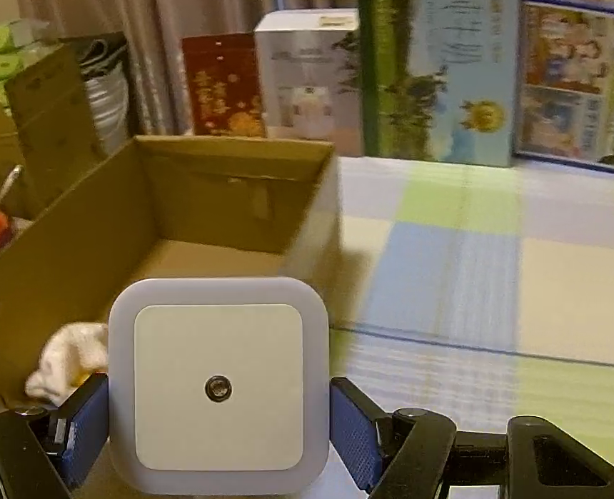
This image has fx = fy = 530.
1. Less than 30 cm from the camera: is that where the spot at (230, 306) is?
Yes.
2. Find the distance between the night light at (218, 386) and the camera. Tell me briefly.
Approximately 13.4 cm.
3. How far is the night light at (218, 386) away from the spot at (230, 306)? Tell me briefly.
2.1 cm
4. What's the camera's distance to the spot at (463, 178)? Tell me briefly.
Depth: 67.3 cm.
